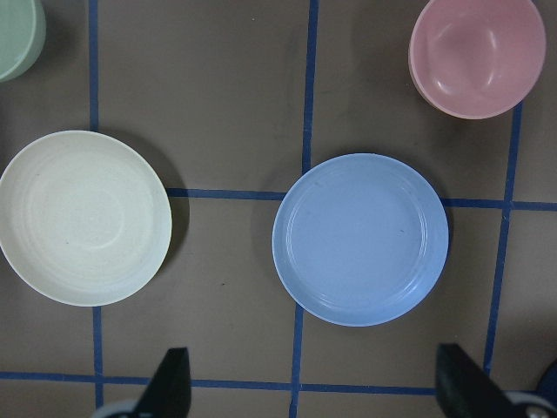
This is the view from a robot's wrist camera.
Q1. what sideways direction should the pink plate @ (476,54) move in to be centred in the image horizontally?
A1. Left.

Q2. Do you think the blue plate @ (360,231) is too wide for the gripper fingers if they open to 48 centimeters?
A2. No.

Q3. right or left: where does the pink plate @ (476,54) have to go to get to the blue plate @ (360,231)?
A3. Left.

